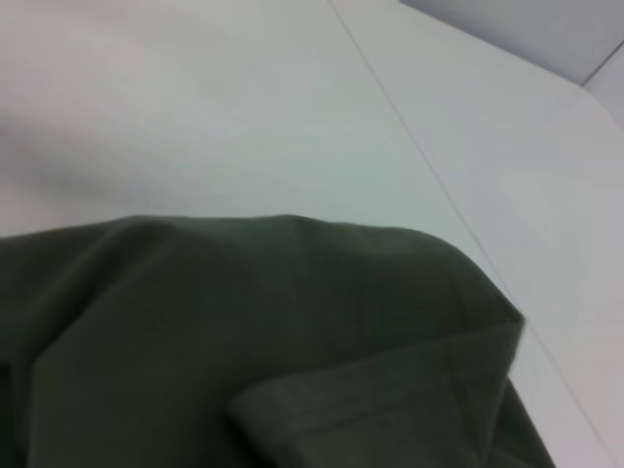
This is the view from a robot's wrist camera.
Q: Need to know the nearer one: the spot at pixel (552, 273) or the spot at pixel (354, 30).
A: It looks like the spot at pixel (552, 273) is nearer.
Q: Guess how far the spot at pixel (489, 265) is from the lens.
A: 42.4 cm from the camera.
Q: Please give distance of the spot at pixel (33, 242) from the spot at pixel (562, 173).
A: It comes to 58.1 cm.
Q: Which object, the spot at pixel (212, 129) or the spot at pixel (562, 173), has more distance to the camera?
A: The spot at pixel (562, 173) sits farther back.
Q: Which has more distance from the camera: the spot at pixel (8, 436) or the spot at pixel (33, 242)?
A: The spot at pixel (33, 242) is the more distant one.
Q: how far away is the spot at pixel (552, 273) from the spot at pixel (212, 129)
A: Roughly 28.9 cm.
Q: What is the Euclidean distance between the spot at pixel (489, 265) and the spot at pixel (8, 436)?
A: Approximately 33.0 cm.
